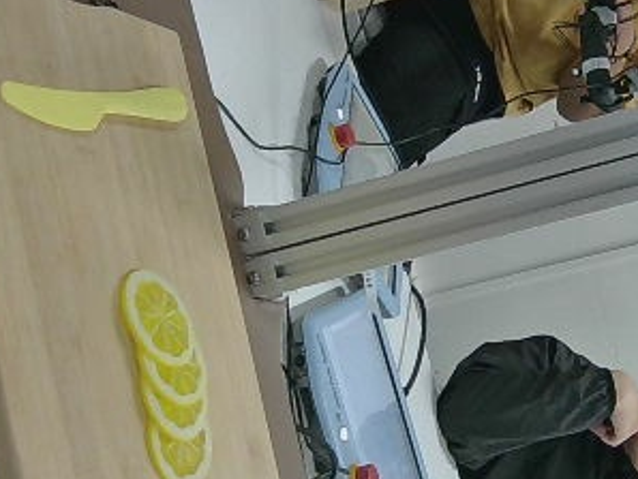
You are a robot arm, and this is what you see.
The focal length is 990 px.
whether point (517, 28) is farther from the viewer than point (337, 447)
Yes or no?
Yes.
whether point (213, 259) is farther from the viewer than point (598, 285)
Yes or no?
No.
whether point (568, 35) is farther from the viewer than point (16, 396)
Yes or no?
Yes.
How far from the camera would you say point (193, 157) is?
Roughly 676 millimeters.
